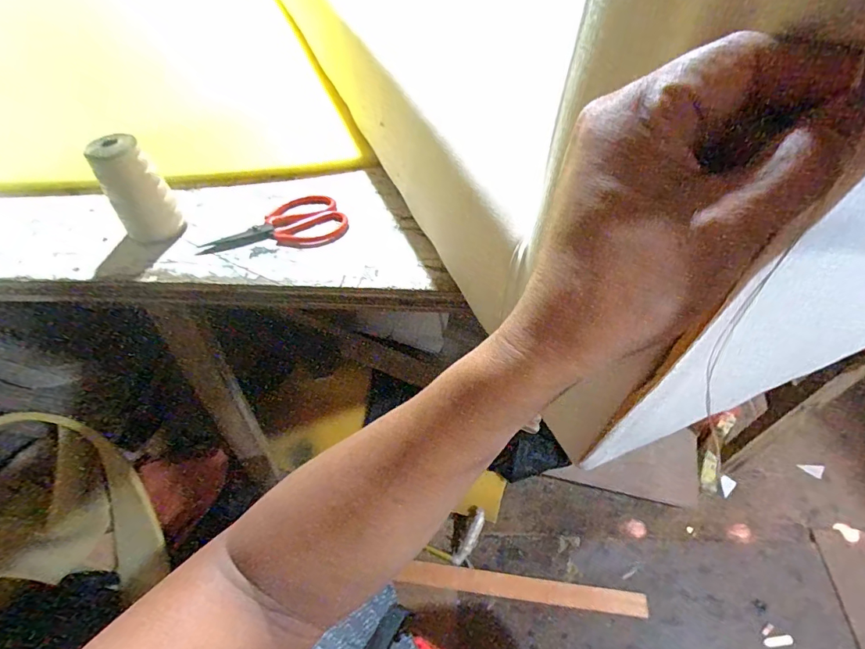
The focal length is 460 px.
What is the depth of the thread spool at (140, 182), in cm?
58.2
